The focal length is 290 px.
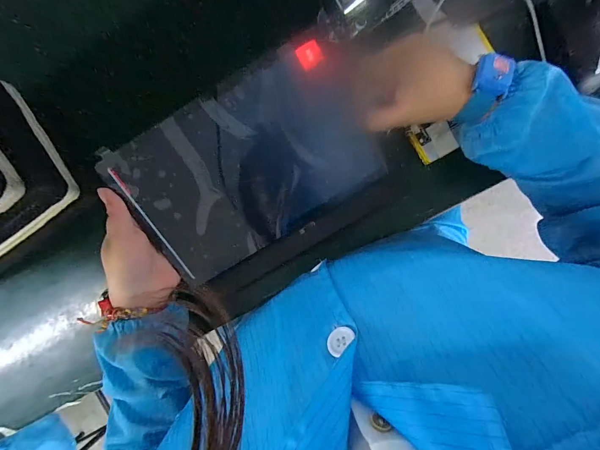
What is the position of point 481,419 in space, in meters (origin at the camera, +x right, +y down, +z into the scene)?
(0.081, 0.086, 0.127)

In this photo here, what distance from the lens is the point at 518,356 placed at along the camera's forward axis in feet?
0.507

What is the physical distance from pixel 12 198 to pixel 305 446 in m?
0.323

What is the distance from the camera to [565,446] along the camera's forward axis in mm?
121

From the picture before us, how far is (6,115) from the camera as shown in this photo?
0.292m

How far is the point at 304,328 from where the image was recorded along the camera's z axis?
209 millimetres

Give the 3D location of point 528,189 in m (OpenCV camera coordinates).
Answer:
(0.233, -0.036, 0.293)

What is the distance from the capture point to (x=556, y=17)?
0.302 m

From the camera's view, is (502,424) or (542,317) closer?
(502,424)

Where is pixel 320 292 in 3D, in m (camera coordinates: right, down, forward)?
(0.016, 0.053, 0.225)

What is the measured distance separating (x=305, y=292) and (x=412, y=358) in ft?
0.304

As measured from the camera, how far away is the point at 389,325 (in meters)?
0.189

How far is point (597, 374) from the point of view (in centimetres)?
13.5

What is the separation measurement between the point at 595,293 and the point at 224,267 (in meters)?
0.284

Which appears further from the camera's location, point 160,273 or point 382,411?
point 160,273

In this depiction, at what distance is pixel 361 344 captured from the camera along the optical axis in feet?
0.603

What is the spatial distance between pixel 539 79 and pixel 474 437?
10.66 inches

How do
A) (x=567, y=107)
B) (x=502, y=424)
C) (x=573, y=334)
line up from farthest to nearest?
(x=567, y=107), (x=573, y=334), (x=502, y=424)

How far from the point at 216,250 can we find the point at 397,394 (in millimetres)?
213

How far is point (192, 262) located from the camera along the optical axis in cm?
30.1

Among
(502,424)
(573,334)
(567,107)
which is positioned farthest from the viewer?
(567,107)

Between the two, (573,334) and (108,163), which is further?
(108,163)

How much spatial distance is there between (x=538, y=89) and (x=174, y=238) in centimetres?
35.0
